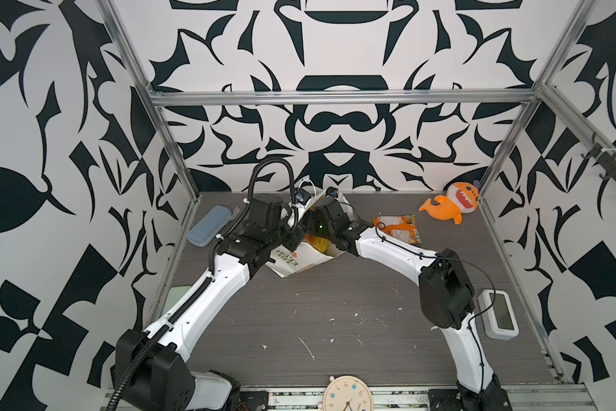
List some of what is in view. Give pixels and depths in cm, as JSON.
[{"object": "orange shark plush toy", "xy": [463, 197], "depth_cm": 111.2}]
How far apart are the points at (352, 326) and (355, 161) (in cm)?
60.7
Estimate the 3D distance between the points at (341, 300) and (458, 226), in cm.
54.0
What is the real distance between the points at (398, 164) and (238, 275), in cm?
85.2
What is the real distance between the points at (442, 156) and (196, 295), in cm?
102.1
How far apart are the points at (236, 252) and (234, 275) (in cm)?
4.6
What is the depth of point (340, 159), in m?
1.167
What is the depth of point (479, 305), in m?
0.924
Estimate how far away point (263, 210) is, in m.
0.587
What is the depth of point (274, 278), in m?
0.988
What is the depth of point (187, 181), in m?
1.192
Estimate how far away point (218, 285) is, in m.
0.502
